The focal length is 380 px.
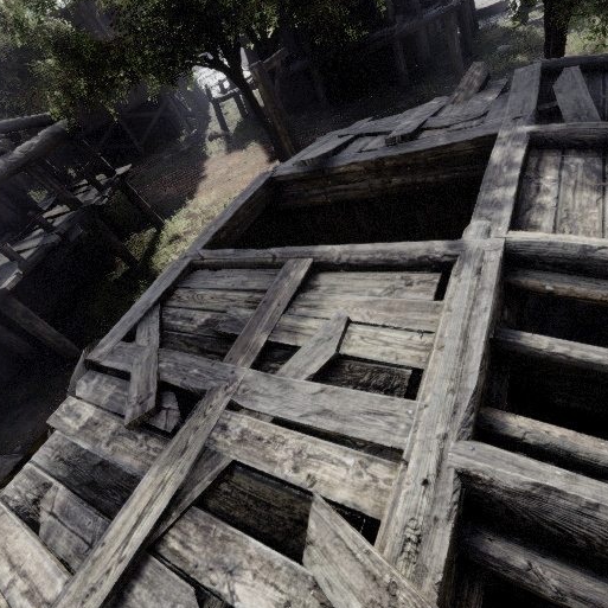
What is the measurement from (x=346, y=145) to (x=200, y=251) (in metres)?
3.50

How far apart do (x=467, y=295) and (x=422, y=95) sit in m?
16.3

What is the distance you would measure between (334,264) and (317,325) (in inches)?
38.3

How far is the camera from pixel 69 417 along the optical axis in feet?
15.7

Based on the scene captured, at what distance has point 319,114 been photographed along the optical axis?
19543 mm

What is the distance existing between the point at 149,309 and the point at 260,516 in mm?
3688

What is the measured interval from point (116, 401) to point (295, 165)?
17.1ft

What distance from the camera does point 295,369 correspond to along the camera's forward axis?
367cm

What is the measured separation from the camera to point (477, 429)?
2832mm

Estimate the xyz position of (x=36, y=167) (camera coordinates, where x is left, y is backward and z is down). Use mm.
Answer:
(8432, -11873, -4324)

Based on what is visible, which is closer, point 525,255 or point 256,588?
point 256,588

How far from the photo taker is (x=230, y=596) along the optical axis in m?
2.65

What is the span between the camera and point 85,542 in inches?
135

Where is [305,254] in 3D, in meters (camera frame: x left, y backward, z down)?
(-0.02, -4.88, -0.66)

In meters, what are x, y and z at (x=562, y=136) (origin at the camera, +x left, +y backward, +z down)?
(-3.22, -4.53, -2.09)

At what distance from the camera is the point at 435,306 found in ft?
11.8

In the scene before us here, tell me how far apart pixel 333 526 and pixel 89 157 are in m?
15.6

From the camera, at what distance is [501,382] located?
10.7ft

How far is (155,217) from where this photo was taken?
15918 mm

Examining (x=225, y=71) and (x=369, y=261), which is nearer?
(x=369, y=261)

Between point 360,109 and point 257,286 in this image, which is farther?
point 360,109

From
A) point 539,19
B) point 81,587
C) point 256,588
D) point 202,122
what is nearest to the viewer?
point 256,588

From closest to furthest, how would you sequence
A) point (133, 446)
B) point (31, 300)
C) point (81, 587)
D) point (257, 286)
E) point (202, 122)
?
point (81, 587), point (133, 446), point (257, 286), point (31, 300), point (202, 122)
